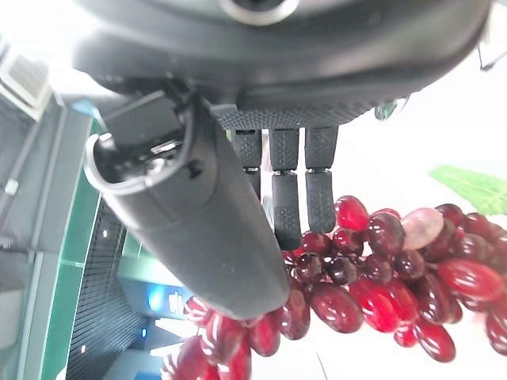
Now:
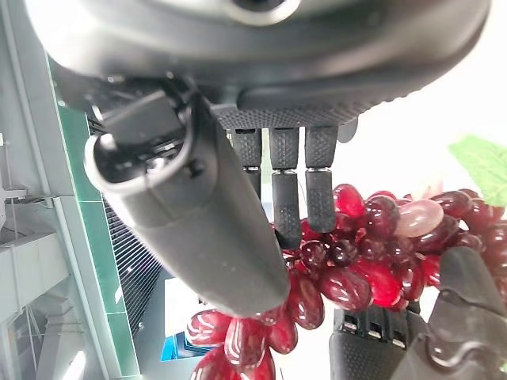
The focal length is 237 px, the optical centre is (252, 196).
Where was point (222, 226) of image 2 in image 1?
on the gripper
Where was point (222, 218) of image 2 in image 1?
on the gripper
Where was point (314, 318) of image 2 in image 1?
moved
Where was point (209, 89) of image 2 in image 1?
on the gripper
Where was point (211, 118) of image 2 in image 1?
on the gripper
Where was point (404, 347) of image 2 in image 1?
out of view
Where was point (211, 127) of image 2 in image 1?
on the gripper
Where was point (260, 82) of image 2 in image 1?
on the gripper
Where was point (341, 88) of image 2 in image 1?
on the gripper
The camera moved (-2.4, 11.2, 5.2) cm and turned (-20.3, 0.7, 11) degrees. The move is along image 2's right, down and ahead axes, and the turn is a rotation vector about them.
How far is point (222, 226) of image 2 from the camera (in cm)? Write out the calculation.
In image 1: it moves with the camera, so can't triangulate
Depth ≈ 6.2 cm
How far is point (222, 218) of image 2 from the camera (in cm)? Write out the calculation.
In image 1: it moves with the camera, so can't triangulate
Depth ≈ 6.1 cm
